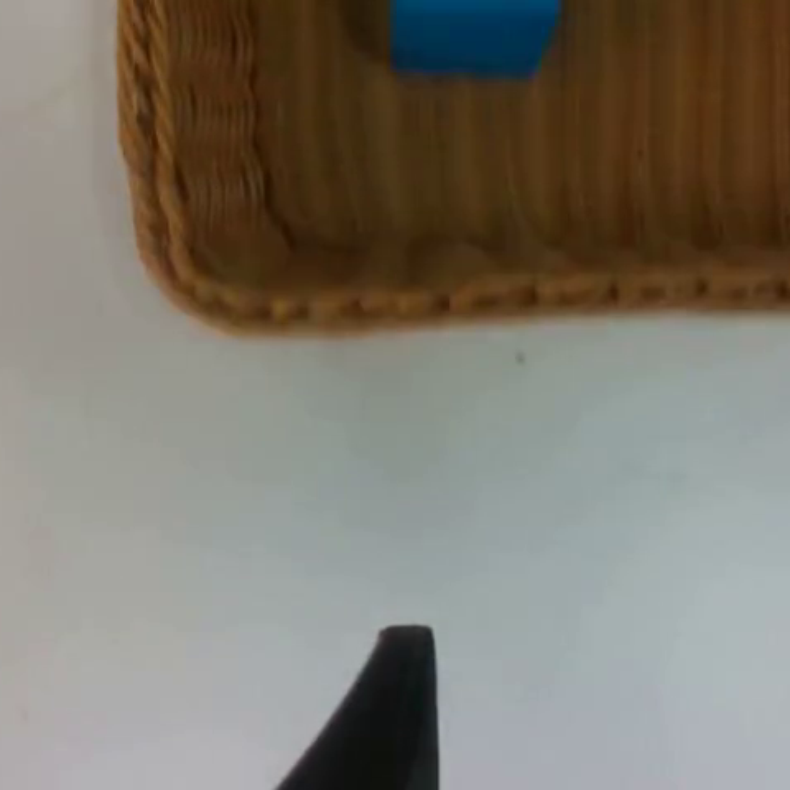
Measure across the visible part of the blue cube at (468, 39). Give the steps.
True span ≈ 5.0 cm
Opposite edges: (390, 39), (552, 39)
Span in pixels = 552 − 390 = 162 px
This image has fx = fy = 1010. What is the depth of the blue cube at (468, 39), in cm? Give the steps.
Distance = focal length × true span ÷ span in pixels = 1010 × 5.0 ÷ 162 = 31.2 cm
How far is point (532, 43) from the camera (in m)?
0.32
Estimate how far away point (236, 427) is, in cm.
36.1
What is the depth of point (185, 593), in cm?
35.6
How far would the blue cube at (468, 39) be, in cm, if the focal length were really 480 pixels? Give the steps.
Distance = focal length × true span ÷ span in pixels = 480 × 5.0 ÷ 162 = 14.8 cm
